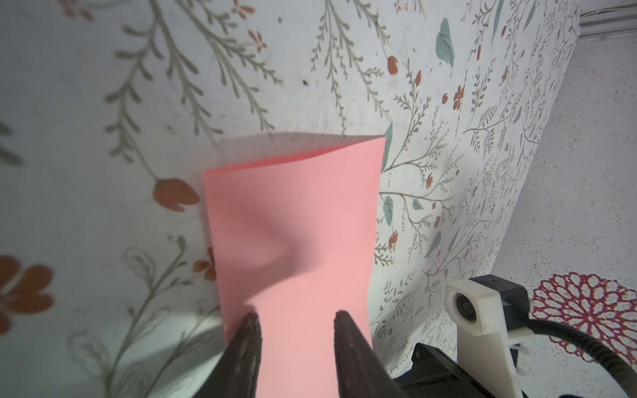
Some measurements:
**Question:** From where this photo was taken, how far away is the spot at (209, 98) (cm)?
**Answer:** about 6.4 centimeters

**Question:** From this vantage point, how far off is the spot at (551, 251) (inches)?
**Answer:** about 19.6 inches

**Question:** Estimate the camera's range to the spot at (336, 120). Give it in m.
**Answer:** about 0.096 meters

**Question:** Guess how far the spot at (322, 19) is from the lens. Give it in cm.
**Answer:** about 8.0 centimeters

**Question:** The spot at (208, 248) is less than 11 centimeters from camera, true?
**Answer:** yes

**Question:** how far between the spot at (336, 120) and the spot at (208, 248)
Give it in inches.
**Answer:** about 2.7 inches

